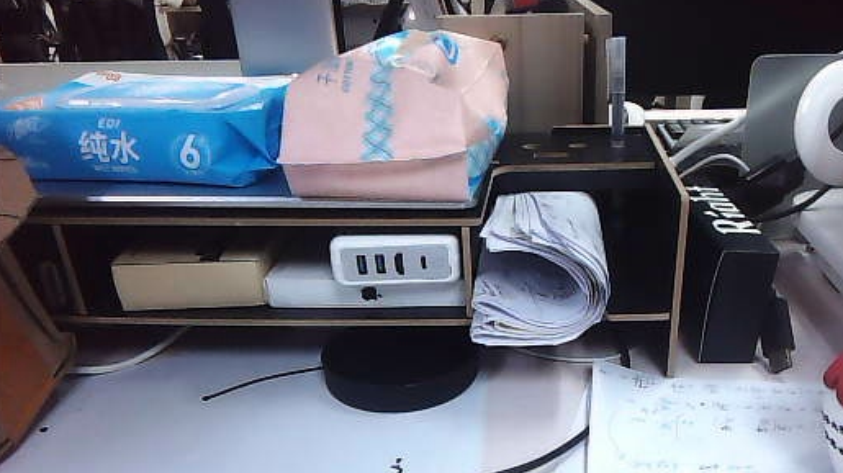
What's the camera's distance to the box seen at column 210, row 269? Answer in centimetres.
46.7 centimetres

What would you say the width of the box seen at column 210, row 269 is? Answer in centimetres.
4.5 centimetres

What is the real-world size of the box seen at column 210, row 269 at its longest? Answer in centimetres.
9.5 centimetres

